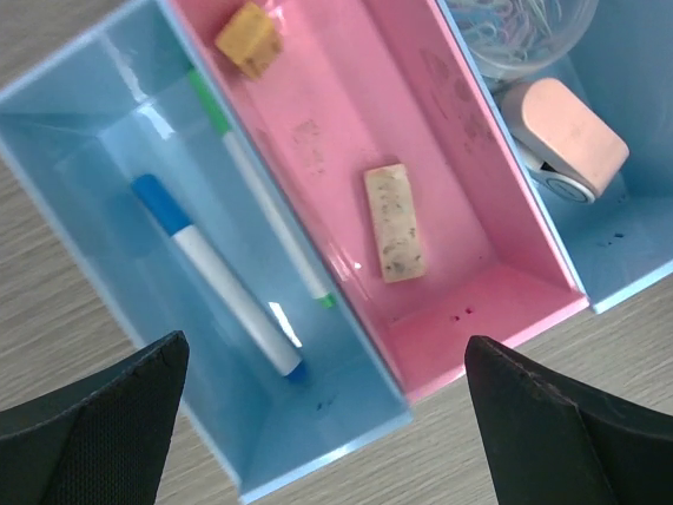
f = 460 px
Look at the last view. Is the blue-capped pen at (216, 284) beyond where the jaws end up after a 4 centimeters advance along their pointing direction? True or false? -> True
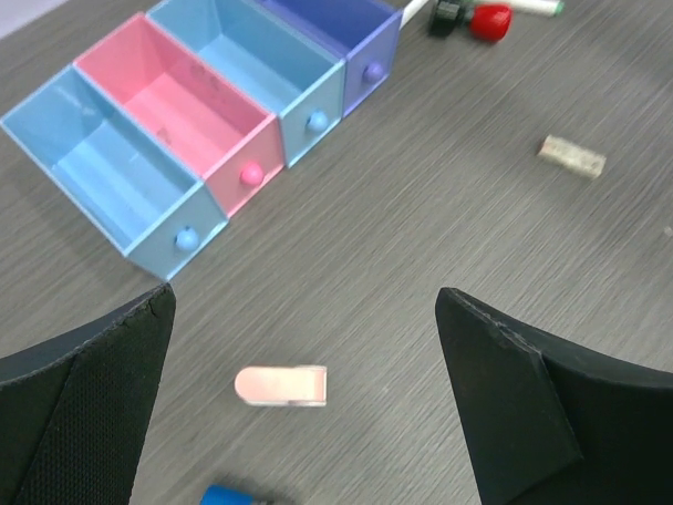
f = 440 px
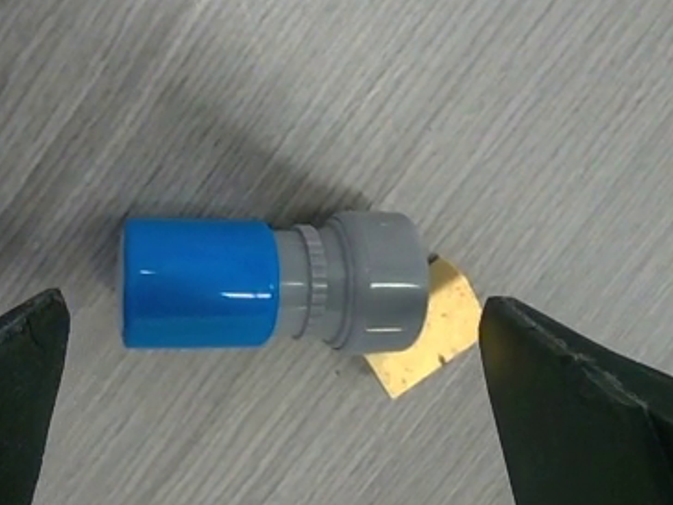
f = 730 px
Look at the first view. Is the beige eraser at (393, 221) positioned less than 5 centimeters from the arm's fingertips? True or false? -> False
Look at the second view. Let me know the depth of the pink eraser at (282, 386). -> 30.1 centimeters
